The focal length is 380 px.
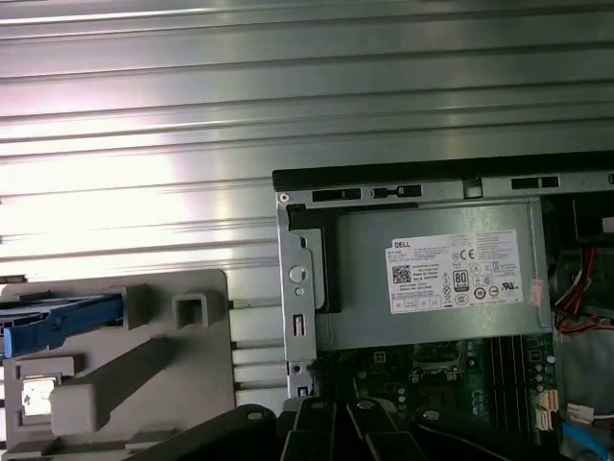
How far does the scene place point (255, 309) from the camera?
371 millimetres

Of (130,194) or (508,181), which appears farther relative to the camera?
(130,194)

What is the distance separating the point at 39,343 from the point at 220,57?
30.1 cm

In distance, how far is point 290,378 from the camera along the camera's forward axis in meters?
0.199

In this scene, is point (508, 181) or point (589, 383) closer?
point (508, 181)

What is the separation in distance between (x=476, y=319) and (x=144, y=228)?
308 millimetres

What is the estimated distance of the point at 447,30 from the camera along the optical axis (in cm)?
38.6

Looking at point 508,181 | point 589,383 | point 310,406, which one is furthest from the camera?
point 589,383

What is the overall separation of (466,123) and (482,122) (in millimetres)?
16

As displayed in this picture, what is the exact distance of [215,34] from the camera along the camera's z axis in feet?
1.259

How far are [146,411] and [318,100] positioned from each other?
13.67 inches

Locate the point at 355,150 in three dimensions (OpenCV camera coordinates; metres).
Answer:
(0.049, -0.085, 0.380)

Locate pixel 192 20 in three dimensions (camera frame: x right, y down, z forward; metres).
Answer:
(-0.117, -0.219, 0.384)

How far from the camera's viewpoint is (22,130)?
1.239 ft

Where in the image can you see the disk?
(62, 322)

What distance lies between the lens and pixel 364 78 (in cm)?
38.3

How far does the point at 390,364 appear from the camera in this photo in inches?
13.80

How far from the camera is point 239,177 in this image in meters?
0.378

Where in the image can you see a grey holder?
(145, 385)
